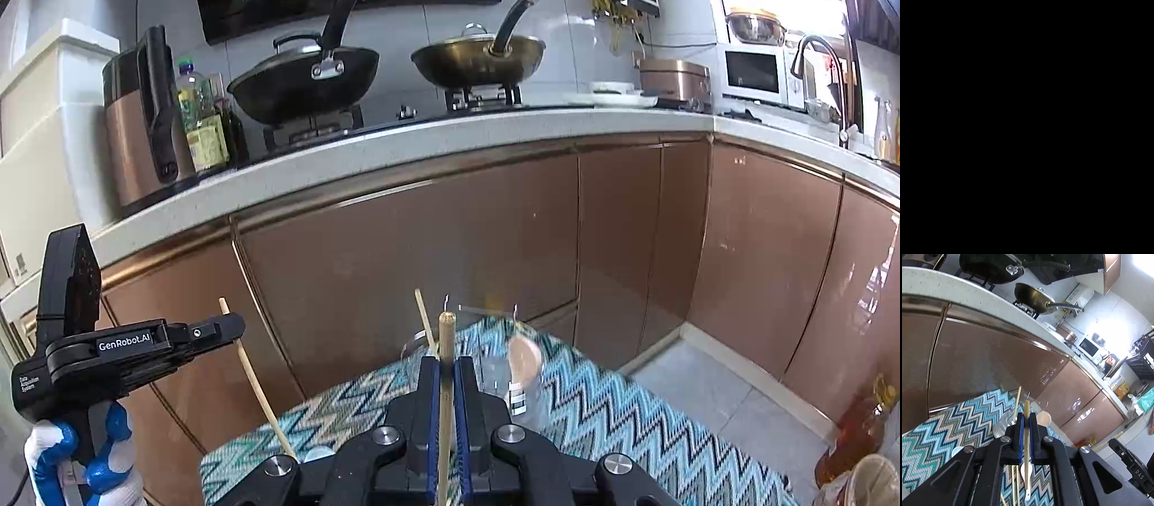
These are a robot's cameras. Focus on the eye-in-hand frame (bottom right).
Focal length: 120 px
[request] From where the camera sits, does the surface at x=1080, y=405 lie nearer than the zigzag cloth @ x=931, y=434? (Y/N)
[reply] N
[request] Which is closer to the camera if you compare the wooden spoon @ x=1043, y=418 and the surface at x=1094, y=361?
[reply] wooden spoon @ x=1043, y=418
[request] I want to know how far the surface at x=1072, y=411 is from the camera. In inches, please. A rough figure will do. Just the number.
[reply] 47
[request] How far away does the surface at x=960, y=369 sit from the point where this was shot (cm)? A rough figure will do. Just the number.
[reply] 29
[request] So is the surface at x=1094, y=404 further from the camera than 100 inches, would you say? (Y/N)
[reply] N
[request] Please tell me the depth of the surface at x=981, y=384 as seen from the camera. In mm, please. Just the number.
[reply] 417
